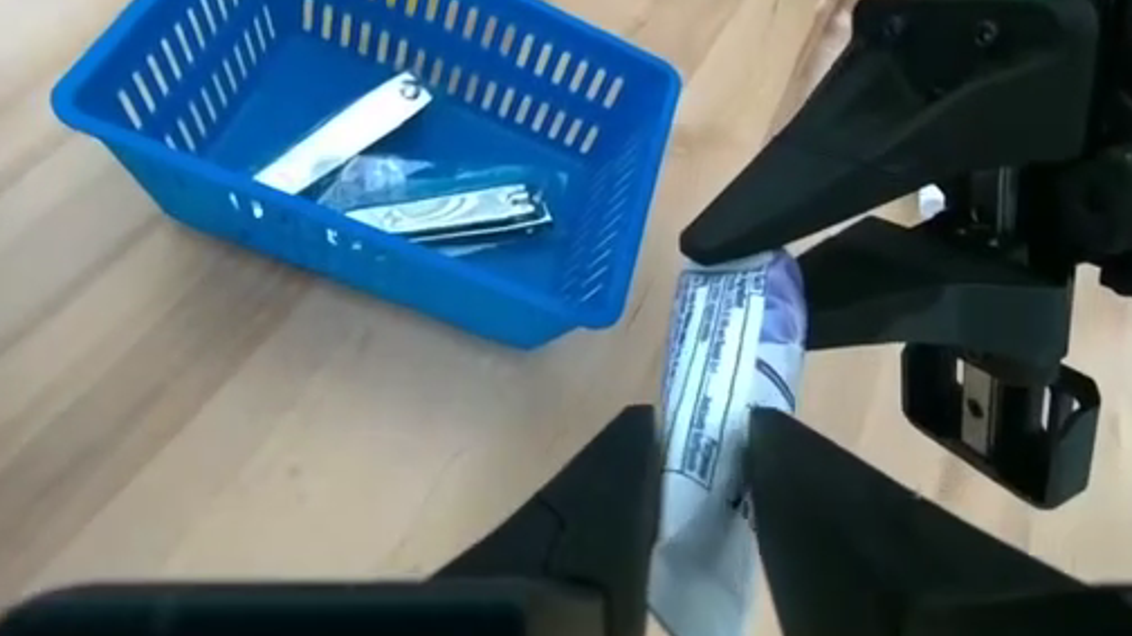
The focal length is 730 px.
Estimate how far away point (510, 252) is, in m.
0.267
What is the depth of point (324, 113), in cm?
26.0
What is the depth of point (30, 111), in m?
0.225
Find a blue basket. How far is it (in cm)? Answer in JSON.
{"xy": [302, 5], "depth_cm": 25.9}
